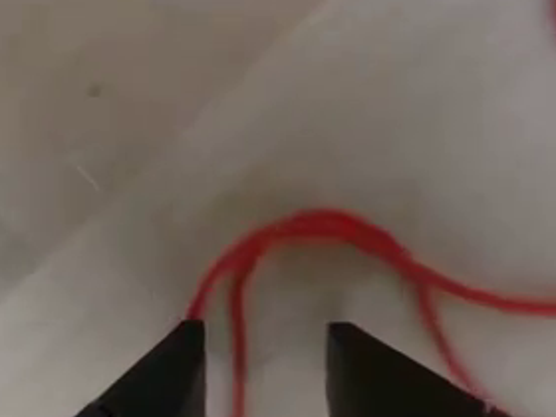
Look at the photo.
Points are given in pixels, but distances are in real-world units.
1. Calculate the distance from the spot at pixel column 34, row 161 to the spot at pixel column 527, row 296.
83 millimetres.
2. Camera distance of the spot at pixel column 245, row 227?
105 millimetres.
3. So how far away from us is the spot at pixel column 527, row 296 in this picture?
108 millimetres.
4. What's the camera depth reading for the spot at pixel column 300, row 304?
108 millimetres.
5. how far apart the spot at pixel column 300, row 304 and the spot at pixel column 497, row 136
40 millimetres.
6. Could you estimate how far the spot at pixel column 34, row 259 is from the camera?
106 millimetres.
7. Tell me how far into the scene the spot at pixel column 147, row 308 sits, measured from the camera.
108 millimetres.
